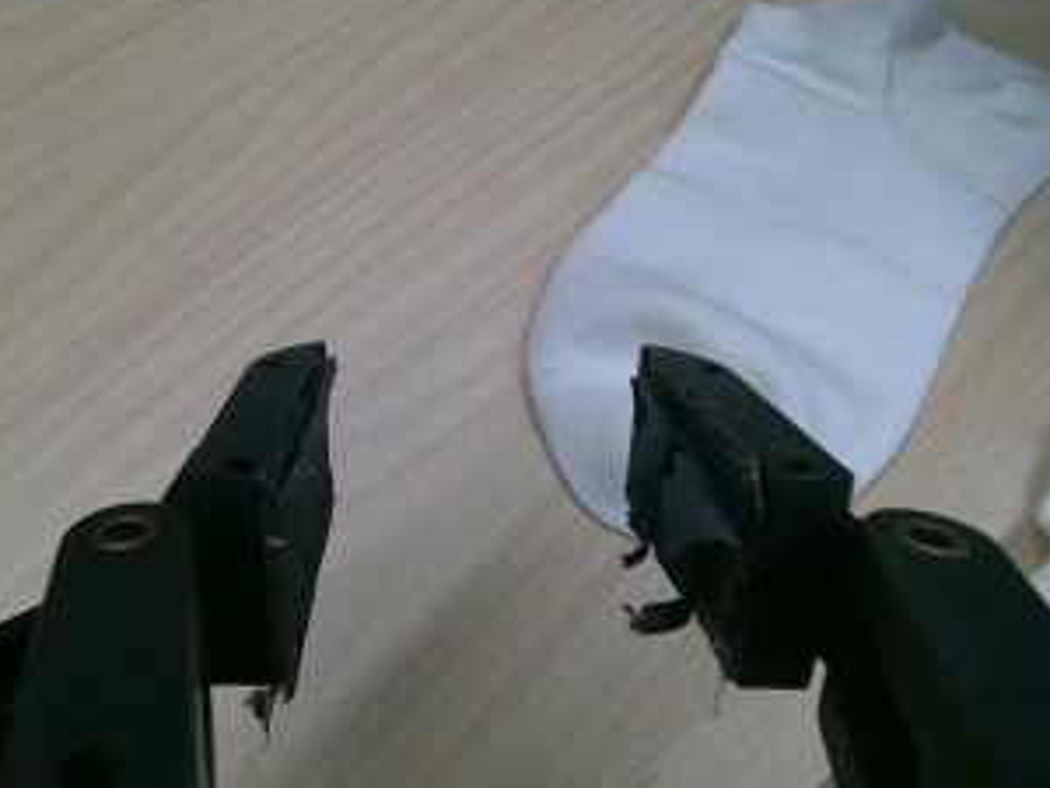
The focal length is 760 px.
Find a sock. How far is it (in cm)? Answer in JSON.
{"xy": [778, 253], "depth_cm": 18.9}
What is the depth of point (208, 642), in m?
0.074
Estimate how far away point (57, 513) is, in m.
0.157
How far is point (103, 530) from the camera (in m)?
0.072
